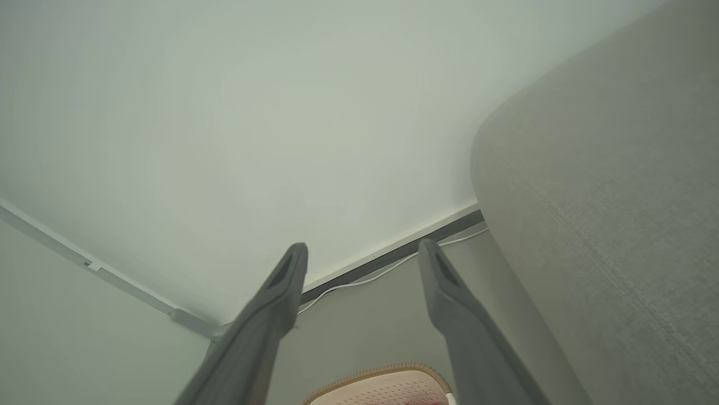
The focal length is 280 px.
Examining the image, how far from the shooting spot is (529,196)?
287 millimetres

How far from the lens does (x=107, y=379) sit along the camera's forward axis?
65.3cm

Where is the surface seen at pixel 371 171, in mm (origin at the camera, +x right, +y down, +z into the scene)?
(30, -119, 631)

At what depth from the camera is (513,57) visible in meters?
0.496

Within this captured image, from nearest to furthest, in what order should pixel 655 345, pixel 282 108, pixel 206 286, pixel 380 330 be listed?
1. pixel 655 345
2. pixel 282 108
3. pixel 380 330
4. pixel 206 286

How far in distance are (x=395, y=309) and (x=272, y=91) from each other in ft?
1.818

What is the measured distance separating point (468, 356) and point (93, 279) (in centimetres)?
99.4

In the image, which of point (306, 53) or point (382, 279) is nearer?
point (306, 53)

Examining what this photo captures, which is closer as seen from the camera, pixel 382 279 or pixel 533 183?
pixel 533 183

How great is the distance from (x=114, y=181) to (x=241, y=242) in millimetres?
306

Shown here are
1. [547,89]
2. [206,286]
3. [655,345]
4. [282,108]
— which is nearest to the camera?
[655,345]

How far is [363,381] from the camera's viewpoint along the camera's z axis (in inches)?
17.90

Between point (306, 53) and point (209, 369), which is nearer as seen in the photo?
point (209, 369)

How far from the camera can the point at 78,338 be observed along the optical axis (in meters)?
0.640

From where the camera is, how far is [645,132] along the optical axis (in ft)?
0.705

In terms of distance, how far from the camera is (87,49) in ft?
1.468

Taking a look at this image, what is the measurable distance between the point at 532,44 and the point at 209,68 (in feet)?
1.893

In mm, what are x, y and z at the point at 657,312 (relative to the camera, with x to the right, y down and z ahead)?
(185, 55, 161)

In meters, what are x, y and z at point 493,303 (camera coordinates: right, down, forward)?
(0.279, 0.164, 0.566)

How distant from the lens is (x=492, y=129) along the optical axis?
1.290ft

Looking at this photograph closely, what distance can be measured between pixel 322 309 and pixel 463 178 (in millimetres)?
547

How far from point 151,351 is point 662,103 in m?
1.108

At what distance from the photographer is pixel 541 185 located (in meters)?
0.275
